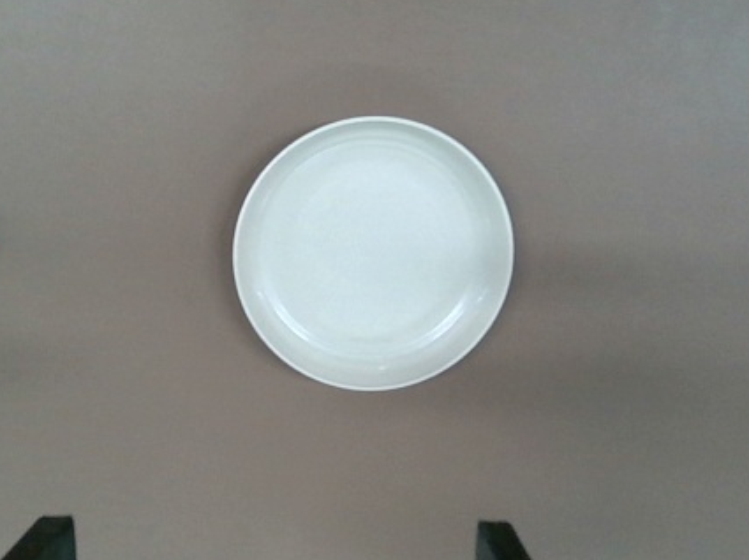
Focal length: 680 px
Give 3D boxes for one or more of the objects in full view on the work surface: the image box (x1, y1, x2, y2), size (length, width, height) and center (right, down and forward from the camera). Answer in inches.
1. white plate: [234, 116, 513, 391]; [7.6, 7.6, 0.8]; [0.0, -0.6, 19.6] in

